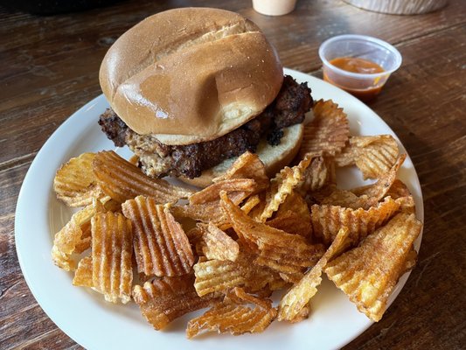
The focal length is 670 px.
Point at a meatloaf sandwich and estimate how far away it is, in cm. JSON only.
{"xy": [200, 95], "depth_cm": 38.7}
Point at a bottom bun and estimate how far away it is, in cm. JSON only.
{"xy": [263, 153], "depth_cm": 42.4}
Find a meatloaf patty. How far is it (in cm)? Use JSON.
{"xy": [218, 147], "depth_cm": 41.0}
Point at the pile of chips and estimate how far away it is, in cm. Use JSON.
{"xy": [240, 232], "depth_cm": 35.7}
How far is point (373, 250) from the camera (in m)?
0.36
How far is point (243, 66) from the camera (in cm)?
39.7
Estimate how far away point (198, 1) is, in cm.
68.2
